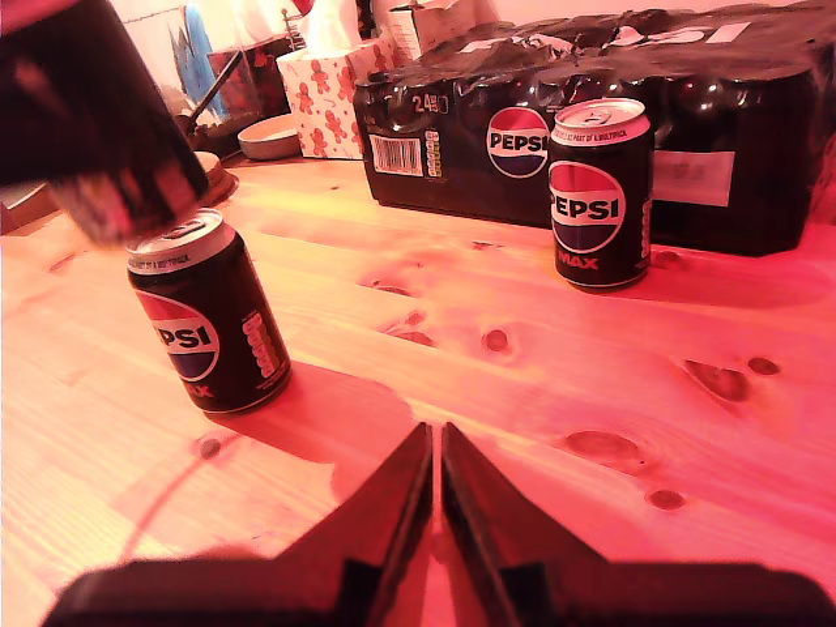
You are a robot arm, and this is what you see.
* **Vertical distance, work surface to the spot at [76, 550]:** 0.0 inches
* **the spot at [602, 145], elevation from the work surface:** 4.1 inches
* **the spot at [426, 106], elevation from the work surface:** 4.0 inches
